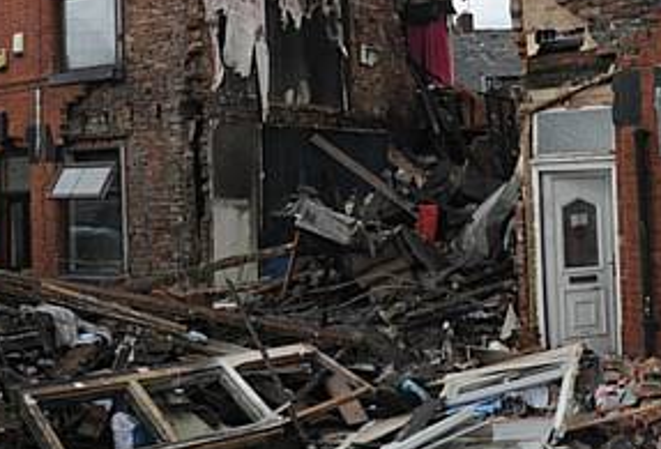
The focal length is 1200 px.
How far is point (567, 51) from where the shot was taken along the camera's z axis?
39.2 ft

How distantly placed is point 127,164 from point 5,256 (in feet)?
10.9

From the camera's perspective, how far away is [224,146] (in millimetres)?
16434

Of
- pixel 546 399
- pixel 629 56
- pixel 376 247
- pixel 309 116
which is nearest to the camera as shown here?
pixel 546 399

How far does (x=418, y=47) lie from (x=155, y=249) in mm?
7111

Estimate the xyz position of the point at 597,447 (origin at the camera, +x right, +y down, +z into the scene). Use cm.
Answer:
(193, 160, 875)

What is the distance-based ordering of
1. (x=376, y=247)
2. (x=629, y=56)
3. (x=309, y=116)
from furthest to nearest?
(x=309, y=116), (x=376, y=247), (x=629, y=56)

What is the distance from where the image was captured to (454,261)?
14.6 metres

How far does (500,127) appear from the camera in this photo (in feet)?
63.2

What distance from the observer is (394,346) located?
38.2 ft

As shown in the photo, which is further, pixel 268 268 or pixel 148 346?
pixel 268 268

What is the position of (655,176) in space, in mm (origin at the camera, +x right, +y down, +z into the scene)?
(3099, -460, 11372)

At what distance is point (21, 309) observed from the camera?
10555 mm

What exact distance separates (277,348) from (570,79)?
4.00 metres

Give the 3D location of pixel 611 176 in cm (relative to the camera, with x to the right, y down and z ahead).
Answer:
(280, -48, 1188)

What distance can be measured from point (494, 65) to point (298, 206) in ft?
53.6

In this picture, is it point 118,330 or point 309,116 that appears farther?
point 309,116

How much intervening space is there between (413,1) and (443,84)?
1546 millimetres

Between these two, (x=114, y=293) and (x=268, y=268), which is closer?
(x=114, y=293)

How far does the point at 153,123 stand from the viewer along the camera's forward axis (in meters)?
16.4

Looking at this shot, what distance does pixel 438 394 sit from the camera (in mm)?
10365

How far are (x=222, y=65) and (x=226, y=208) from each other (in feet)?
6.41

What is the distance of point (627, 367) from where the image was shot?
433 inches
